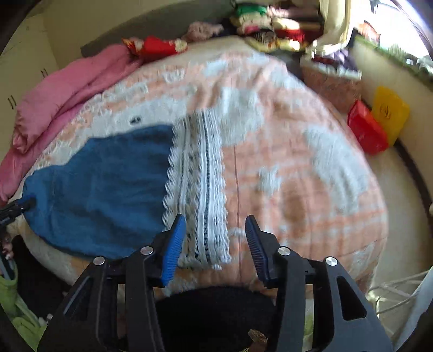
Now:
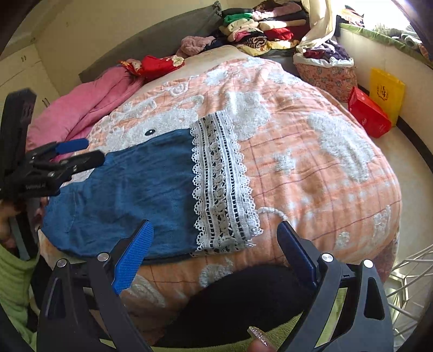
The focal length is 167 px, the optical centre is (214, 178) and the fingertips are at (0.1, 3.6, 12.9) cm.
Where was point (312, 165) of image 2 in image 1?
[299, 189]
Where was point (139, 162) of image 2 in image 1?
[117, 154]
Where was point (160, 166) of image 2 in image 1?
[137, 163]
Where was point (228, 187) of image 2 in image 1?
[202, 203]
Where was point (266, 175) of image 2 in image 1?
[245, 194]
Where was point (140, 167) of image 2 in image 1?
[116, 160]
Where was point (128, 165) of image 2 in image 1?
[106, 155]
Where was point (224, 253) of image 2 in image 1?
[188, 270]
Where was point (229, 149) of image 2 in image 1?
[210, 156]
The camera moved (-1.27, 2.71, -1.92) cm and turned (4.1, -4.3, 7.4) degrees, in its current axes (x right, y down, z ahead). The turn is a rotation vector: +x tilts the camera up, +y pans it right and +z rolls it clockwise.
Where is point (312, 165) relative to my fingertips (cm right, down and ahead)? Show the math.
Same point in image 1: (299, 189)
Lens distortion: too large to triangulate
Estimated depth ≈ 18.2 cm
Right of the camera ≈ 12.3 cm
Down from the camera ≈ -1.6 cm
Offset = (right, down, depth) − fingertips = (12.3, -1.6, 18.2) − (0.1, 3.6, 12.9) = (12.2, -5.2, 5.3) cm
Between the fingers? no
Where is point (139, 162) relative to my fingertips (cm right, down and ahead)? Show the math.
Same point in image 1: (117, 154)
Lens distortion: large, but it mostly cancels out here
With the camera's turn undone = (117, 154) rotated by (-4.1, 4.3, -7.4) degrees = (132, 178)
Disparity in y = 178 − 162 = 16 px
Pixels from centre = 178 − 178 = 0 px
Depth = (focal length × move down − pixels from centre × move ahead) ÷ disparity = (167 × 2.71 − 0 × (-1.92)) ÷ 16 = (452.57 − 0) ÷ 16 = 452.57 ÷ 16 = 28.3 cm
Right of the camera ≈ -13.9 cm
Down from the camera ≈ -3.0 cm
Offset = (right, down, depth) − fingertips = (-13.9, -3.0, 28.3) − (0.1, 3.6, 12.9) = (-14.0, -6.6, 15.4) cm
Between the fingers? no
